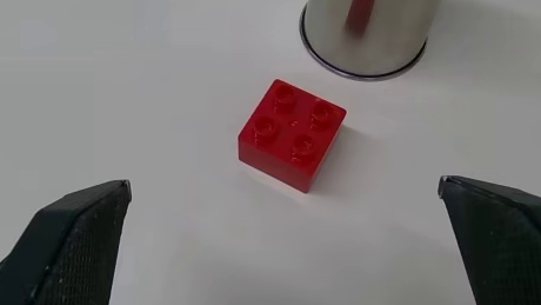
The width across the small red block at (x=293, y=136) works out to 32 mm.
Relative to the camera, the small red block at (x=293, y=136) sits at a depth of 176 mm.
